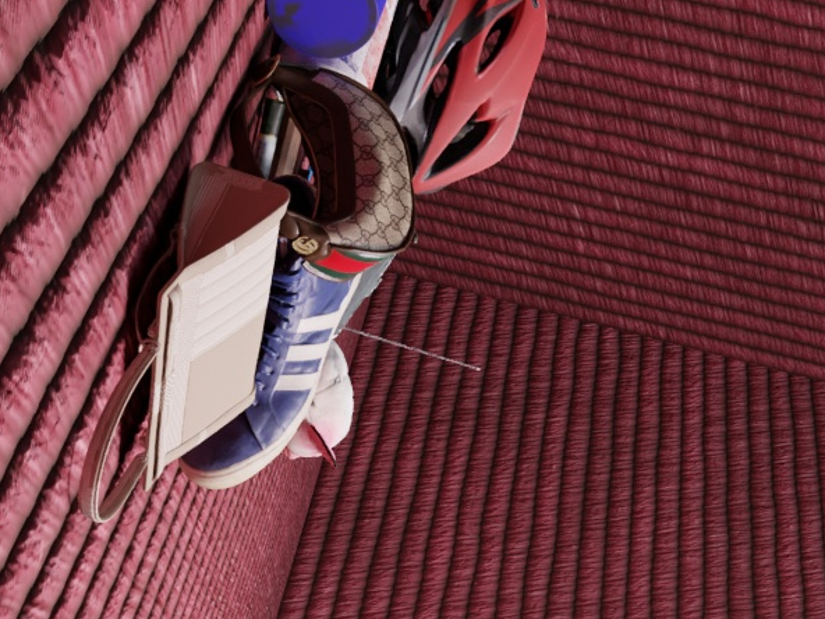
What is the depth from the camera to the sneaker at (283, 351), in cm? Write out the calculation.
Edge pixels: (303, 236), (192, 483)
Actual span across the line of sight ≈ 19.8 cm
Span in pixels = sqrt((303 - 192)^2 + (483 - 236)^2) = 271 px
Focal length ≈ 1280 px
Distance = focal length * actual span / span in pixels = 1280 * 19.8 / 271 = 93.5 cm
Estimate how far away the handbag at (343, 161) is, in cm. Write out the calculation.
Edge pixels: (324, 69), (324, 274)
Actual span across the line of sight ≈ 14.1 cm
Span in pixels = 274 - 69 = 205 px
Distance = focal length * actual span / span in pixels = 1280 * 14.1 / 205 = 88.0 cm
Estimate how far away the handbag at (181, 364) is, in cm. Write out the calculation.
Edge pixels: (235, 168), (106, 523)
Actual span across the line of sight ≈ 22.0 cm
Span in pixels = sqrt((235 - 106)^2 + (523 - 168)^2) = 378 px
Distance = focal length * actual span / span in pixels = 1280 * 22.0 / 378 = 74.5 cm
